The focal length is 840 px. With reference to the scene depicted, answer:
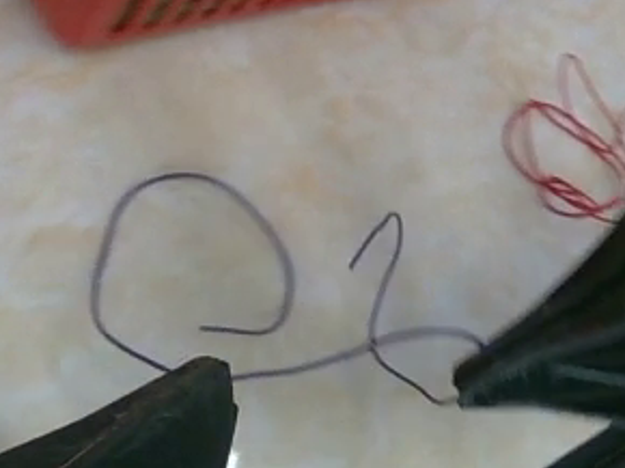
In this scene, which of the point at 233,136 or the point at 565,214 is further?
the point at 565,214

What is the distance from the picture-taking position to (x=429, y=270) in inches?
16.66

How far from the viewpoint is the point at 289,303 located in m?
0.382

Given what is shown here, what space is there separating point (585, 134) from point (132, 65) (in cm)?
27.7

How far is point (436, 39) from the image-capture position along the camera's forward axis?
48.0cm

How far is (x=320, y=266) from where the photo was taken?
0.395 metres

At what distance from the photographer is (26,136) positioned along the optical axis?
0.356 meters

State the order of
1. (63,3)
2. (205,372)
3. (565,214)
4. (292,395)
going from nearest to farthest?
(205,372) → (63,3) → (292,395) → (565,214)

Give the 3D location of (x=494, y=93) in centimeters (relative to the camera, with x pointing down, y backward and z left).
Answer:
(-8.2, -48.7, -10.7)

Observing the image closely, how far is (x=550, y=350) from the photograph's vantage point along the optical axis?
276mm

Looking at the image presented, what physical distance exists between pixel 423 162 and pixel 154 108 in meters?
0.140

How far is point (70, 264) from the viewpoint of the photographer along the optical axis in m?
0.346

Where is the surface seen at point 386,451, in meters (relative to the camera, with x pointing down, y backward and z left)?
(0.098, -0.377, -0.033)

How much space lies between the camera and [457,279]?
429 mm

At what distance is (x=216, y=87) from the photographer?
40.3 cm

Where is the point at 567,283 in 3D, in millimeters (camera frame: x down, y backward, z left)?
(17, -282, -88)

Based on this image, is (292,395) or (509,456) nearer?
(292,395)

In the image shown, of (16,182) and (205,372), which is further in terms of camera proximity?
(16,182)

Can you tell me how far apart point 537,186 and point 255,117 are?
0.569ft

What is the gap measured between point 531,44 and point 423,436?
0.867 ft

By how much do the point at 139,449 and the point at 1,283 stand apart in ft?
0.780

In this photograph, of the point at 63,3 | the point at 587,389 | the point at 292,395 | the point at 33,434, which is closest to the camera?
the point at 587,389

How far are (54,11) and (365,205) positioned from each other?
159 millimetres
